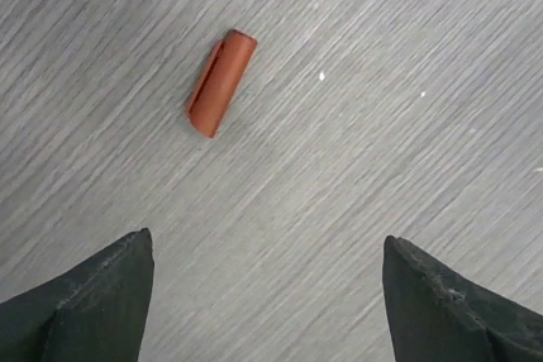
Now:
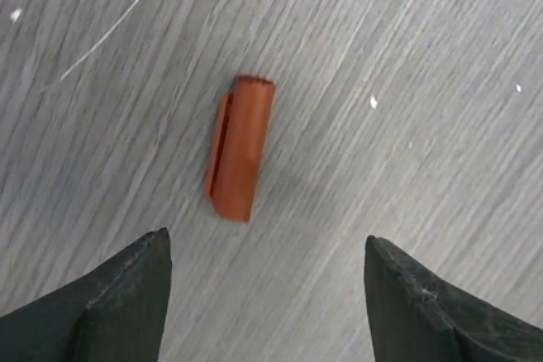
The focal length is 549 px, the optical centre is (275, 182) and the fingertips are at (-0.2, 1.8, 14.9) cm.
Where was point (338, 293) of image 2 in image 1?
[263, 216]
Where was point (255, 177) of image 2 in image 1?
[225, 108]
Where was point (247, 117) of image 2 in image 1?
[231, 61]
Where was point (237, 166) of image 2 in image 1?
[214, 96]
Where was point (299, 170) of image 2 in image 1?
[257, 112]
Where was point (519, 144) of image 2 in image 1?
[415, 136]
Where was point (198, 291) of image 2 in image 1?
[157, 188]
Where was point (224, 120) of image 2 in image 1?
[214, 59]
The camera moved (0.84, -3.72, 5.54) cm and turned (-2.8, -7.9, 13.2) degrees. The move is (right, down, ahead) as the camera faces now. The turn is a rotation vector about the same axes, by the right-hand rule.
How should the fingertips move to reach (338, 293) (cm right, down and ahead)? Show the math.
Same point in image 1: (263, 216)
Lens distortion: small
Without the rotation = (263, 216) rotated by (2.8, 7.9, -13.2) degrees = (343, 183)
Disparity in y = 183 - 293 = -110 px
Pixels from centre = 183 - 182 = 1 px
Depth = (focal length · move down - pixels from centre · move ahead) / disparity = (549 · (-3.72) - 1 · 5.54) / (-110) = (-2042.28 - 5.54) / (-110) = -2047.82 / (-110) = 18.6 cm
Right of the camera = (x - centre x) · depth / focal length = (338 - 275) · 18.6 / 549 = 2.1 cm
Down from the camera = (y - centre y) · depth / focal length = (293 - 182) · 18.6 / 549 = 3.8 cm
Offset = (right, down, depth) - fingertips = (2.1, 3.8, 18.6) - (-0.2, 1.8, 14.9) = (2.3, 2.0, 3.7) cm
Between the fingers? no
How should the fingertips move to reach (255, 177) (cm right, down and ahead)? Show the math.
Same point in image 1: (225, 108)
Lens distortion: small
Without the rotation = (225, 108) rotated by (2.8, 7.9, -13.2) degrees = (281, 86)
Disparity in y = 86 - 177 = -91 px
Pixels from centre = 86 - 182 = -96 px
Depth = (focal length · move down - pixels from centre · move ahead) / disparity = (549 · (-3.72) - (-96) · 5.54) / (-91) = (-2042.28 - (-531.84)) / (-91) = -1510.44 / (-91) = 16.6 cm
Right of the camera = (x - centre x) · depth / focal length = (255 - 275) · 16.6 / 549 = -0.6 cm
Down from the camera = (y - centre y) · depth / focal length = (177 - 182) · 16.6 / 549 = -0.2 cm
Offset = (right, down, depth) - fingertips = (-0.6, -0.2, 16.6) - (-0.2, 1.8, 14.9) = (-0.4, -2.0, 1.7) cm
Between the fingers? no
